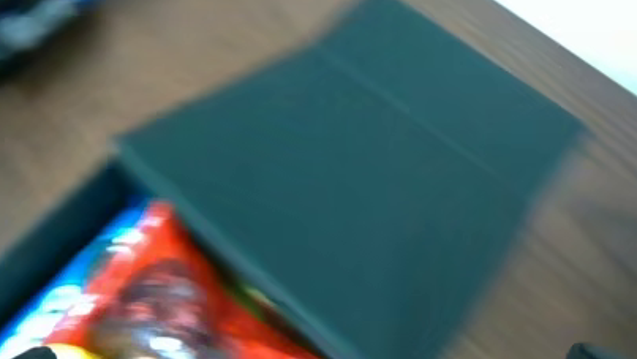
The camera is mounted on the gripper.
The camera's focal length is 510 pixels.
1. I want to know how far the spot at pixel (x=124, y=165) is from the camera.
about 271 mm
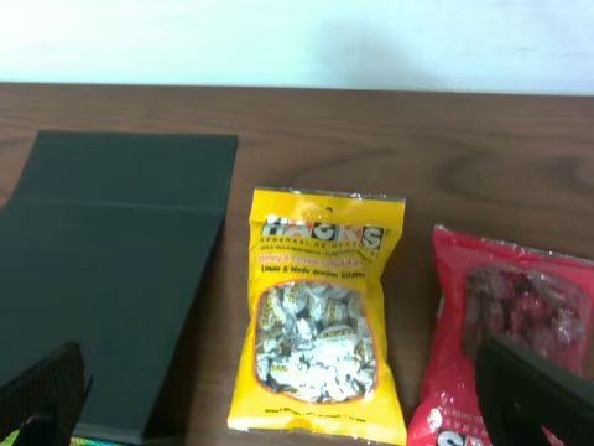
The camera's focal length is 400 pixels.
2. I want to know how far the spot at pixel (x=352, y=218) is from the camera.
about 296 mm
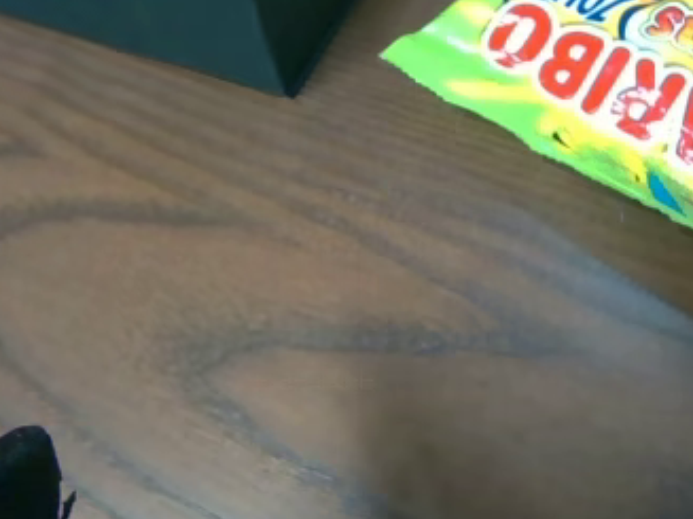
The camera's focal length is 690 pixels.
3. I want to know how far the spot at pixel (x=537, y=221) is from the camera.
about 207 mm
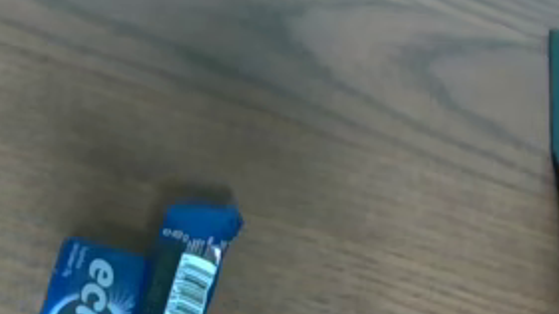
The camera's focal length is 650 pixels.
4. I want to know how far the spot at pixel (x=50, y=225) is from the camera.
about 285 mm
